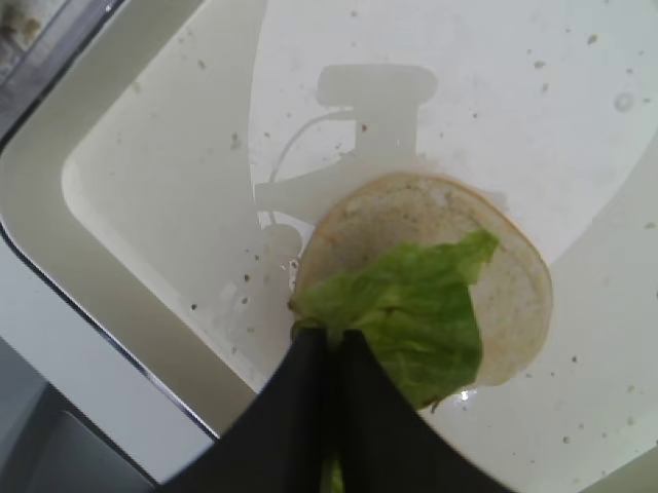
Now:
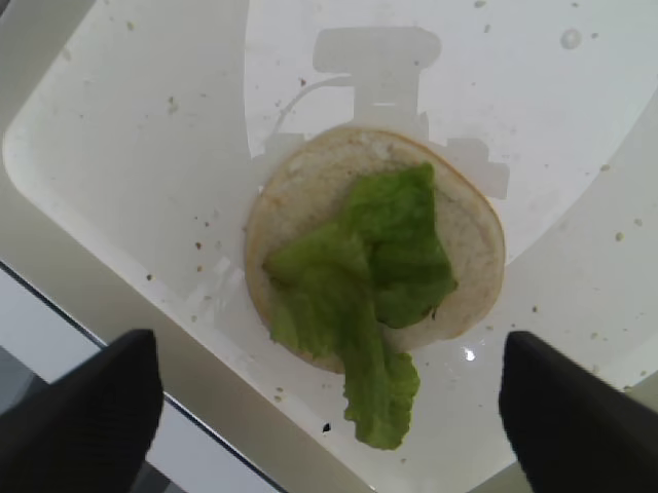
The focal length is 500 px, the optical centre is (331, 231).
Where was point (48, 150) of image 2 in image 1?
[108, 178]
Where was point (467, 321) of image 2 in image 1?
[511, 369]
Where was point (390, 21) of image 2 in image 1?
[453, 76]
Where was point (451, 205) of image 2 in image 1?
[504, 255]
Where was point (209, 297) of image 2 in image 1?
[251, 330]
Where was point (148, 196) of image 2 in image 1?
[201, 228]
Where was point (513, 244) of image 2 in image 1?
[558, 295]
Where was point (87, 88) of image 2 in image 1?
[154, 122]
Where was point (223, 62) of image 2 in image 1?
[289, 105]
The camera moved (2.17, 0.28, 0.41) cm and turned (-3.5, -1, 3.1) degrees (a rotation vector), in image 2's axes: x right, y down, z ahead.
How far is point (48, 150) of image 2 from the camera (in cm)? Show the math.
Match in image 1: (108, 178)
Lens distortion: small
Corrected for the turn = (108, 178) rotated by (3.5, 1, -3.1) degrees = (113, 159)
Shift in x = 113 − 48 = 65 px
Pixels from centre = 113 − 331 = -218 px
Depth = (focal length × move right − pixels from centre × move ahead) ÷ shift = (500 × 2.17 − (-218) × 0.41) ÷ 65 = (1085 − (-89.38)) ÷ 65 = 1174.38 ÷ 65 = 18.1 cm
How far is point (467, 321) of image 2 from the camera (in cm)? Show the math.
Match in image 1: (511, 369)
Lens distortion: small
Corrected for the turn = (511, 369) rotated by (3.5, 1, -3.1) degrees = (525, 327)
Shift in x = 525 − 467 = 58 px
Pixels from centre = 525 − 331 = 194 px
Depth = (focal length × move right − pixels from centre × move ahead) ÷ shift = (500 × 2.17 − 194 × 0.41) ÷ 58 = (1085 − 79.54) ÷ 58 = 1005.46 ÷ 58 = 17.3 cm
